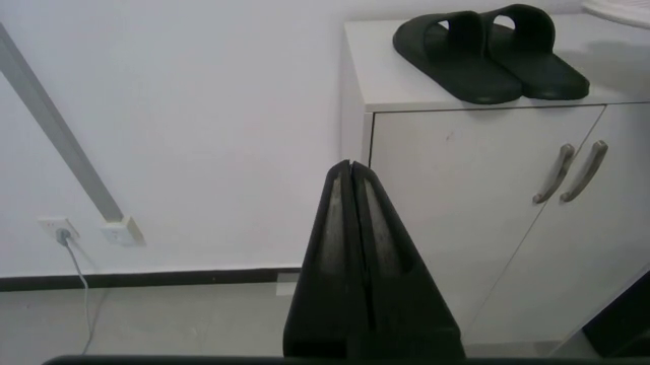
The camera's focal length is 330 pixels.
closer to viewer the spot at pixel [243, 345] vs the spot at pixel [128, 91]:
The spot at pixel [128, 91].
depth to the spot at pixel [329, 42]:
489 mm.
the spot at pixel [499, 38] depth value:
349 mm.
